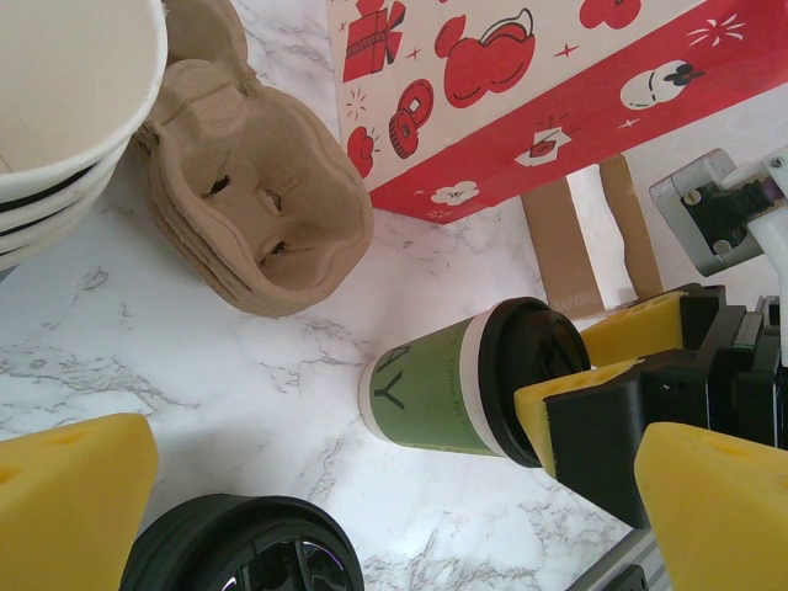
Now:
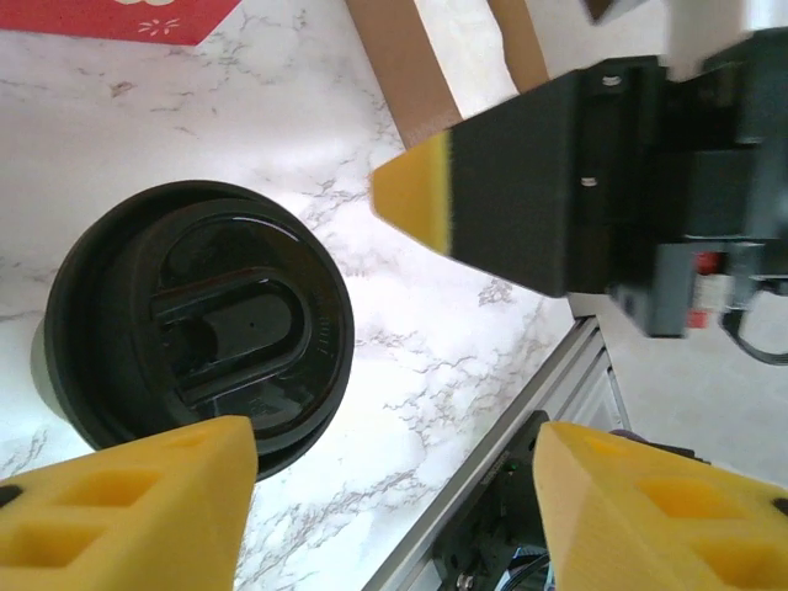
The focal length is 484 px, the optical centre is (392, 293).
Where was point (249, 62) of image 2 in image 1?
[468, 238]
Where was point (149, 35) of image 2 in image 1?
[430, 217]
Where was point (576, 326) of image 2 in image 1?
hidden
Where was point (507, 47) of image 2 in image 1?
[627, 252]
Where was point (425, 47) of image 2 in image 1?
[580, 246]
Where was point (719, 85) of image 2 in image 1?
moved
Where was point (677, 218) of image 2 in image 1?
moved
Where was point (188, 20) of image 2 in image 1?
[455, 213]
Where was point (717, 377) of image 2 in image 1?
out of view
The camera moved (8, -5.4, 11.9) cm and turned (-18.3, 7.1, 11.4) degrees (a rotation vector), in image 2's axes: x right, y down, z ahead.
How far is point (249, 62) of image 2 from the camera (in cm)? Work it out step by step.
Match in image 1: (468, 238)
Lens distortion: small
Without the rotation = (468, 238) rotated by (18.3, -7.1, -11.4) degrees = (382, 62)
Shift in x = 382 - 249 = 133 px
Pixels from centre = 382 - 392 = -10 px
Depth = (focal length × move right - pixels from centre × move ahead) / shift = (484 × 8 - (-10) × 11.9) / 133 = (3872 - (-119)) / 133 = 3991 / 133 = 30.0 cm
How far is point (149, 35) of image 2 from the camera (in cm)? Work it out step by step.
Match in image 1: (430, 217)
Lens distortion: small
Without the rotation = (430, 217) rotated by (18.3, -7.1, -11.4) degrees = (336, 44)
Shift in x = 336 - 149 = 187 px
Pixels from centre = 336 - 392 = -56 px
Depth = (focal length × move right - pixels from centre × move ahead) / shift = (484 × 8 - (-56) × 11.9) / 187 = (3872 - (-666.4)) / 187 = 4538.4 / 187 = 24.3 cm
